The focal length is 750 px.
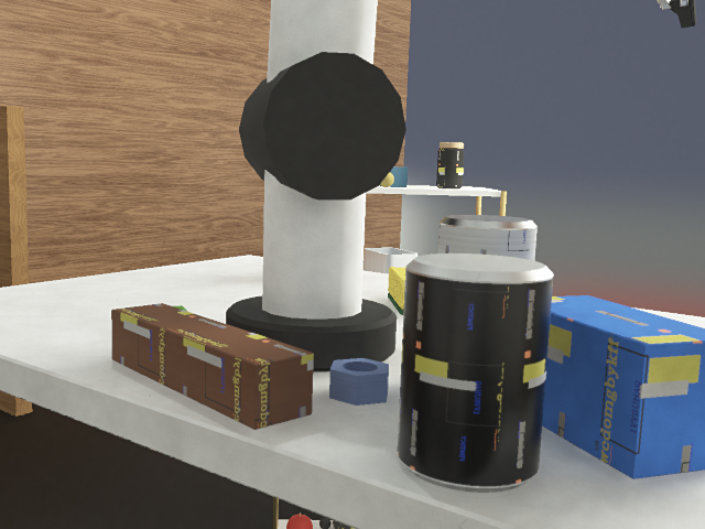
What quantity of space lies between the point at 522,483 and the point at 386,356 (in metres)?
0.230

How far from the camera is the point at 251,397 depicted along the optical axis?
17.29 inches

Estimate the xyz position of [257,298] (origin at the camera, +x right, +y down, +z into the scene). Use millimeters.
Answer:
(-85, 30, 661)

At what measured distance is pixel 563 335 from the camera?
1.470 ft

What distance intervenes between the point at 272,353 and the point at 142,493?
2085 mm

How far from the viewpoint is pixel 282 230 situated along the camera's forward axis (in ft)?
1.912

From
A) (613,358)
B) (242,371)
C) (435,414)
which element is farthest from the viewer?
(242,371)

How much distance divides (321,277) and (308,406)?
13.9cm

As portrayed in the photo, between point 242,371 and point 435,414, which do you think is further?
point 242,371

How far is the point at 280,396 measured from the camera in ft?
1.478

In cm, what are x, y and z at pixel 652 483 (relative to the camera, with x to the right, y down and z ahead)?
(15.4, 11.2, 39.4)

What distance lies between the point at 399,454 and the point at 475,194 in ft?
4.977

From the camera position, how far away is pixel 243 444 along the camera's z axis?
1.406ft

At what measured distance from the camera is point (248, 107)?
61.8 centimetres

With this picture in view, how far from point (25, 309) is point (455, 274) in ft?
1.768

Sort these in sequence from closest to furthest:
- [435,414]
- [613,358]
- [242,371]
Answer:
[435,414] → [613,358] → [242,371]

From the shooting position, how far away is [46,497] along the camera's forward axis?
2271 millimetres

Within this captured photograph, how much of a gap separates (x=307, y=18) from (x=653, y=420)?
14.21 inches

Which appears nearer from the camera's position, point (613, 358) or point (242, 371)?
point (613, 358)

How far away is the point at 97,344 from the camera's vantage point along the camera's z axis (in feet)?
2.023

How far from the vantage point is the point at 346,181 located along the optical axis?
558mm

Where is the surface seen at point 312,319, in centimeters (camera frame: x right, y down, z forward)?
(-3.2, 4.3, 58.5)
